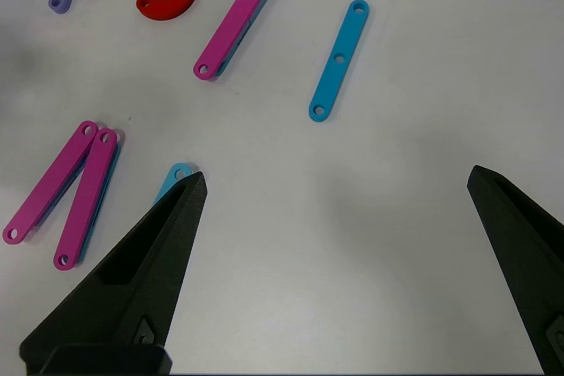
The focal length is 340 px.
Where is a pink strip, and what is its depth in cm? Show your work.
Pixel: (59, 172)
Edges: (8, 243), (95, 123)
Apparent span = sqrt((95 - 8)^2 + (243 - 123)^2) = 148 px
Real span ≈ 13.0 cm
Depth = focal length * real span / apparent span = 340 * 13.0 / 148 = 29.9 cm
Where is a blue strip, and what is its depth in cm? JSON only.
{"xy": [335, 70], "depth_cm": 29.7}
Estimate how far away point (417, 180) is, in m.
0.280
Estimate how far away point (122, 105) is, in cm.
32.3
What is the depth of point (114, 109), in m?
0.324
